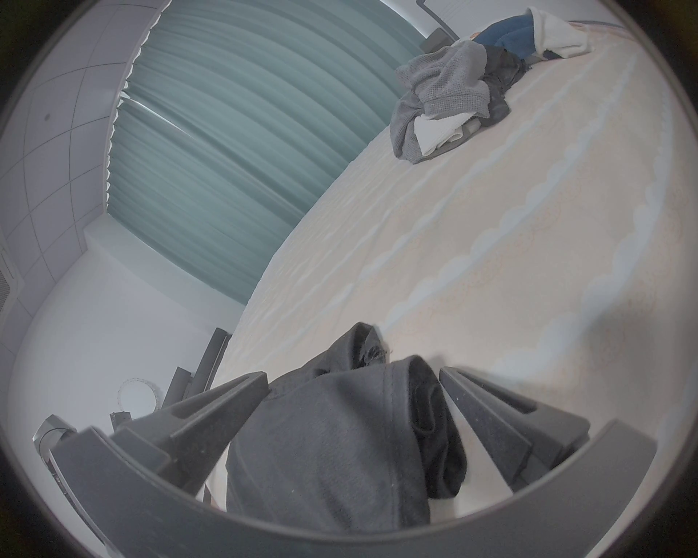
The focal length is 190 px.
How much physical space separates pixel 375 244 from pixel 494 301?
164 millimetres

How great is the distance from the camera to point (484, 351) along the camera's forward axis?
83mm

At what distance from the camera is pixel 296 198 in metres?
1.509

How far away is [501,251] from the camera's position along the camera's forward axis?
101mm

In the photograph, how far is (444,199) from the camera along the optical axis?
0.566ft

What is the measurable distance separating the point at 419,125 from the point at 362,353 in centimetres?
32.3

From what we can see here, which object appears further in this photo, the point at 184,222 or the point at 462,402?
the point at 184,222

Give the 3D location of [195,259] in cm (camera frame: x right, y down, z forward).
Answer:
(-187.9, -23.8, 191.2)

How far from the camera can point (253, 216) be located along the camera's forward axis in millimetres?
1614

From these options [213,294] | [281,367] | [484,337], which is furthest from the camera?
[213,294]

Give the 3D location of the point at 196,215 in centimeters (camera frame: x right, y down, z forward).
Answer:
(-158.1, -65.8, 156.5)

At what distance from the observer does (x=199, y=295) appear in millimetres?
2021

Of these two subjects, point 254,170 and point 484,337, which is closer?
point 484,337

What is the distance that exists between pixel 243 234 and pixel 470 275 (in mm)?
2045

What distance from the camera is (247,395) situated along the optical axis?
0.071 m

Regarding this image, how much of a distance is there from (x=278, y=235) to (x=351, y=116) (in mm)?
1225

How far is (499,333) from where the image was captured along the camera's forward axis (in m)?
0.081

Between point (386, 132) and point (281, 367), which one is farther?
point (386, 132)

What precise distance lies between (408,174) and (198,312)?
262.7cm

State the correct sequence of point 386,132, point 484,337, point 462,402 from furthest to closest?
point 386,132 → point 484,337 → point 462,402

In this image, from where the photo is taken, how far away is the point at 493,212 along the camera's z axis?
0.387 feet

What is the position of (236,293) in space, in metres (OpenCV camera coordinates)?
(-1.505, 0.187, 2.284)

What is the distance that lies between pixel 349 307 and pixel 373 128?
1475 millimetres
